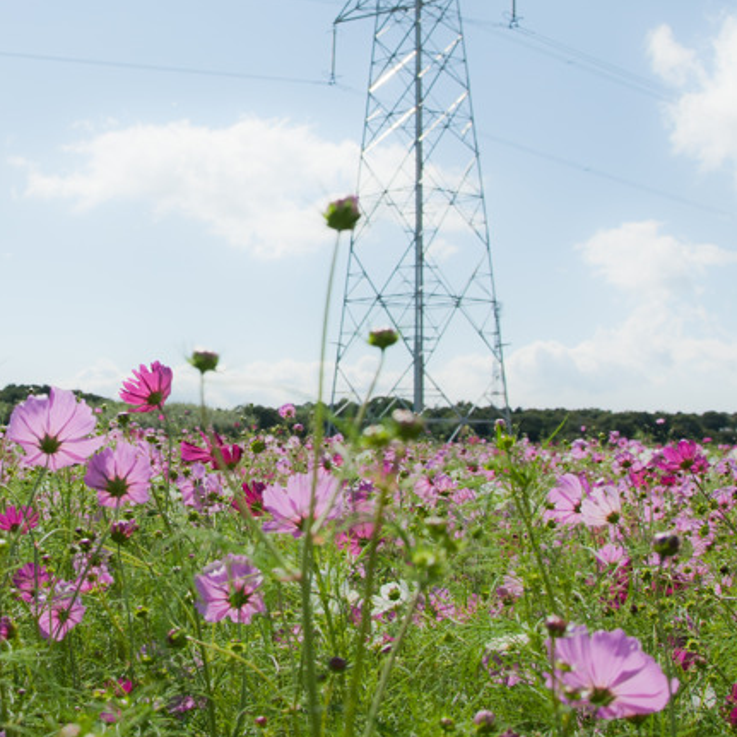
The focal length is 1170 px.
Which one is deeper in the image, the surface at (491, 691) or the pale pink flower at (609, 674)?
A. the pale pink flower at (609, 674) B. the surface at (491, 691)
B. the surface at (491, 691)
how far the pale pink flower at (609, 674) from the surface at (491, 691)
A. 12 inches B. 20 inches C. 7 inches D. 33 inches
A. 12 inches
